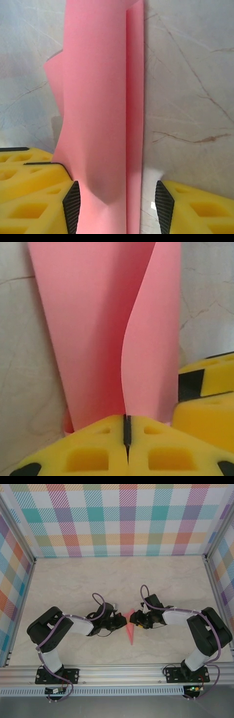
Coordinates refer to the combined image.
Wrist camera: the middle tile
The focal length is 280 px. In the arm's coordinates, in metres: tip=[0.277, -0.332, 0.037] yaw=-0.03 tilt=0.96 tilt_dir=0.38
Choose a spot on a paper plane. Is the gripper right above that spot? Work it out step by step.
Paper plane: pixel (91, 318)
Going straight down, the gripper lands at: (101, 422)
Gap right in the image ≈ -0.003 m
Gap up in the image ≈ 0.037 m
Image right, in the arm's axes = (cos(yaw), sin(yaw)) = (cos(-0.03), sin(-0.03)) = (1.000, -0.030)
Image up, in the arm's axes = (-sin(yaw), cos(yaw)) = (0.030, 1.000)
Move = gap right × image right + gap up × image up = -0.003 × (1.000, -0.030) + 0.037 × (0.030, 1.000) = (-0.002, 0.037) m
Target = tip + move = (0.277, -0.332) + (-0.002, 0.037) = (0.275, -0.295) m
Length of the move = √((-0.002)² + 0.037²) = 0.037 m
Lined up (within 0.02 m)? 0.037 ≥ 0.02, so no
